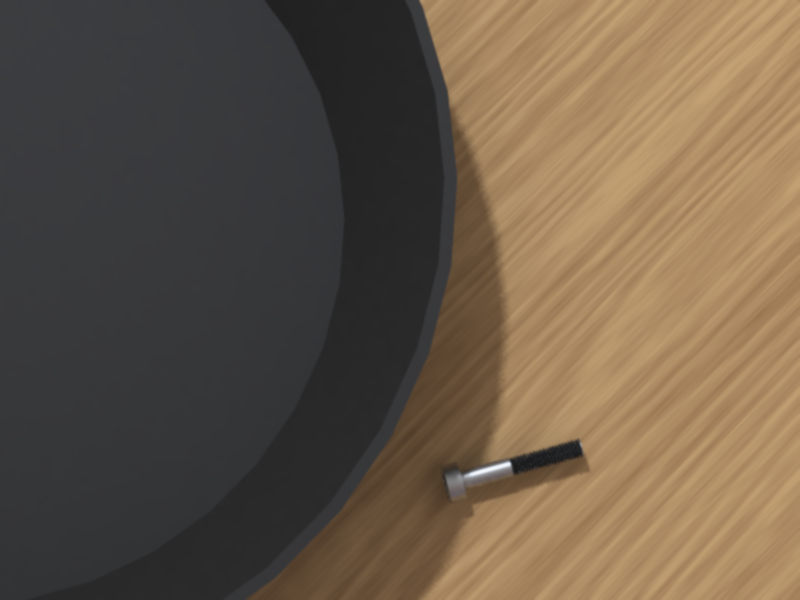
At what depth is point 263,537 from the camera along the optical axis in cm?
70.4

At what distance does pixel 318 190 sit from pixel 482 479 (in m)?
0.08

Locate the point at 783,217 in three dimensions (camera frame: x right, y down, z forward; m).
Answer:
(0.094, -0.020, 0.753)

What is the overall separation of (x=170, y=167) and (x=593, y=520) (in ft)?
0.44

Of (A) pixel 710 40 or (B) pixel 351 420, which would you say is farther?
(A) pixel 710 40

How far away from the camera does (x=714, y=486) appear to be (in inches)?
29.14

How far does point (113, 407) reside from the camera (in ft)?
2.43

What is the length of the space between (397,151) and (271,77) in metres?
0.05

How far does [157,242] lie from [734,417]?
147 millimetres

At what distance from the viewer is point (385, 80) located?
730 millimetres

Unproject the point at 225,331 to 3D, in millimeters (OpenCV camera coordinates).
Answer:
(-42, 8, 744)

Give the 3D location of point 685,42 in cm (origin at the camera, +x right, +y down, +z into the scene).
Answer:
(7.1, -6.4, 76.2)

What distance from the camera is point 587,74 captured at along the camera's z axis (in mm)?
760

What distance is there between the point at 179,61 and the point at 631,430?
5.65 inches

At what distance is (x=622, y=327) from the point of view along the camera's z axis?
29.44 inches

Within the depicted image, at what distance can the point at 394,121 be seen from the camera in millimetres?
729

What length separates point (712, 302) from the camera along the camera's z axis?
0.75 metres

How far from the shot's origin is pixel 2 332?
0.74 meters

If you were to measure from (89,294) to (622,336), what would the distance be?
0.427ft
